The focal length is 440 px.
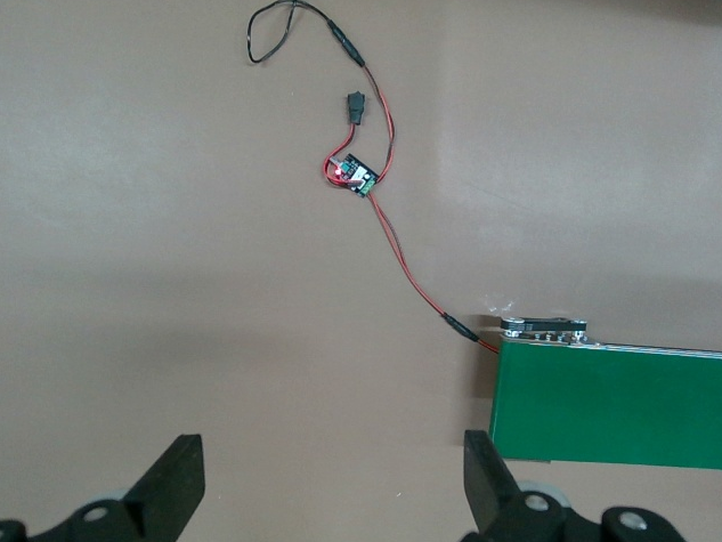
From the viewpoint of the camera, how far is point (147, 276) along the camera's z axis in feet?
1.902

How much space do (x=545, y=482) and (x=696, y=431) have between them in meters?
0.205

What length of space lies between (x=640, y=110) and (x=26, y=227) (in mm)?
813

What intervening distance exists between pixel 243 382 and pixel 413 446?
9.99 inches

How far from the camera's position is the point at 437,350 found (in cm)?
60.6

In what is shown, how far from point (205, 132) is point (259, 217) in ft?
0.410

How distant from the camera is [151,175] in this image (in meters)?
0.565

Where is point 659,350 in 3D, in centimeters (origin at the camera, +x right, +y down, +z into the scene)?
(38.1, 10.2, 55.5)

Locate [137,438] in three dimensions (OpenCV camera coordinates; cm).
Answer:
(-30.7, 23.1, 60.3)

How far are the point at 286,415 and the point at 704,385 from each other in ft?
1.782

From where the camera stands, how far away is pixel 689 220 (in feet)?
1.956

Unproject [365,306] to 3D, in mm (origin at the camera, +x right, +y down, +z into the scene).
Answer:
(6, 48, 595)

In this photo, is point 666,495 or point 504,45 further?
point 666,495

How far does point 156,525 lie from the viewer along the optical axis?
0.382 feet

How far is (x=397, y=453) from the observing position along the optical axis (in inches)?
24.42

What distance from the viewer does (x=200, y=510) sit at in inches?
24.33

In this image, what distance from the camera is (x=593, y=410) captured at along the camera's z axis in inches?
21.59

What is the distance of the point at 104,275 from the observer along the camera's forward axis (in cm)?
57.7

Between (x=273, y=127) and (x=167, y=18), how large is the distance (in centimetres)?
18.1

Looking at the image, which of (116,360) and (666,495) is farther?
(666,495)
